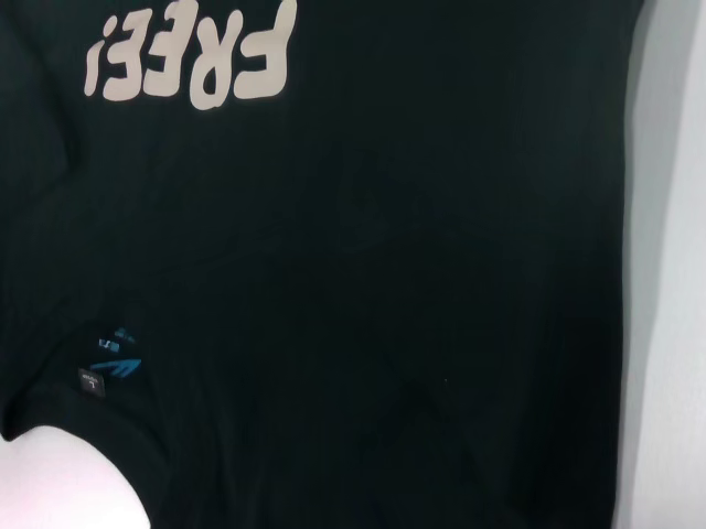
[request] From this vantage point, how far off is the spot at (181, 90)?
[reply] 13.9 inches
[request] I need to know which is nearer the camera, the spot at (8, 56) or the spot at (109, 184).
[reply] The spot at (109, 184)
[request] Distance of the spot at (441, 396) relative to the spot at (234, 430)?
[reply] 4.1 inches
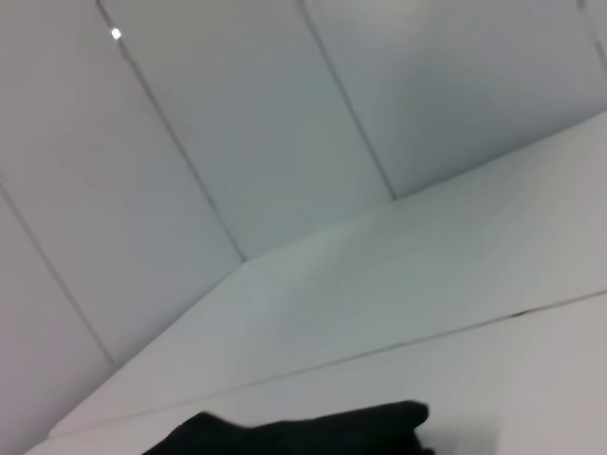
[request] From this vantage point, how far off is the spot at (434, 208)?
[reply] 35.2 inches
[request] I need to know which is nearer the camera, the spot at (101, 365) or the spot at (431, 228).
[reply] The spot at (431, 228)
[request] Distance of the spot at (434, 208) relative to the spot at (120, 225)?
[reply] 23.0 inches
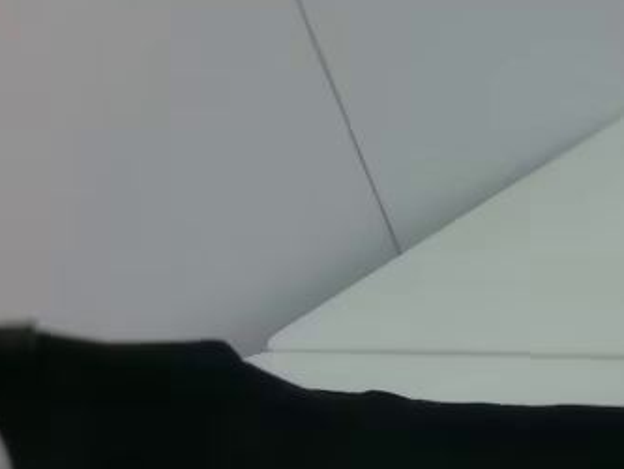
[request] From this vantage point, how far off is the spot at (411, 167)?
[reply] 39.8 inches
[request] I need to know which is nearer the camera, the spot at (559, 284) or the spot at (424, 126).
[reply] The spot at (559, 284)
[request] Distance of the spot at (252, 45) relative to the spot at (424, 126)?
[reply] 7.1 inches
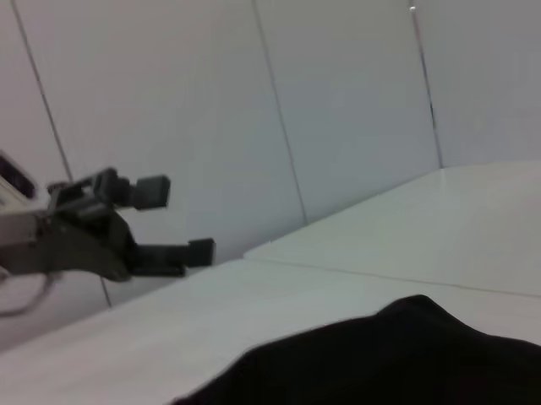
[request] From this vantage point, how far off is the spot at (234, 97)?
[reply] 35.6 inches
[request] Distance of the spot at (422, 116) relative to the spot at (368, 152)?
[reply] 6.8 inches
